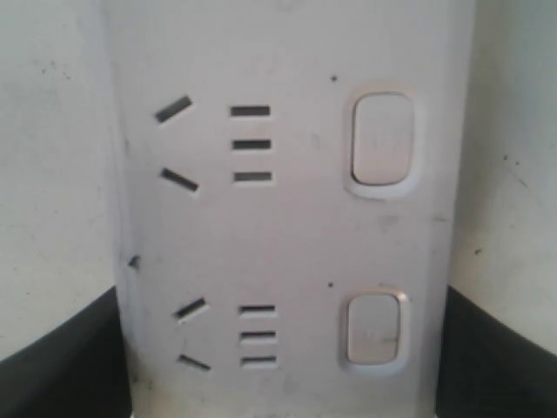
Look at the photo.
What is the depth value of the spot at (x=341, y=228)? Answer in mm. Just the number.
83
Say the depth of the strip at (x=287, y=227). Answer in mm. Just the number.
82
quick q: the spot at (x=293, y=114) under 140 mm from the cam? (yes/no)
yes
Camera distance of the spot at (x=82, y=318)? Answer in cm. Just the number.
9.1
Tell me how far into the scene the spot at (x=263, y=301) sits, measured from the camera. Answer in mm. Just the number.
87
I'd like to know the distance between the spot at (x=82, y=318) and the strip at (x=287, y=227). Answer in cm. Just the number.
4.8
